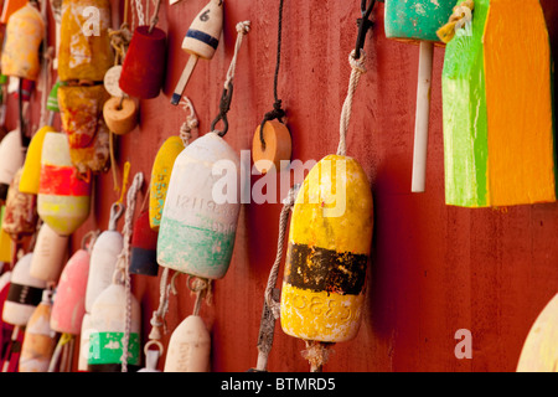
Query: Is the white rope at (x=125, y=262) the larger one, or is the knotted rope at (x=349, y=99)? Tell me briefly.
Result: The white rope is bigger.
Query: How long is the wooden buoy at (x=327, y=252) in reality? No need to be exact. Tell me briefly.
Result: Probably 1 ft.
Query: The knotted rope at (x=349, y=99) or the red buoy at (x=144, y=63): which one is nearer the camera? Tell me briefly.
Result: The knotted rope sits closer.
Query: Estimate how far from the lens the wooden buoy at (x=327, y=252) is. No need to be exact. Tell me briefly.
Result: It's about 6 ft away.
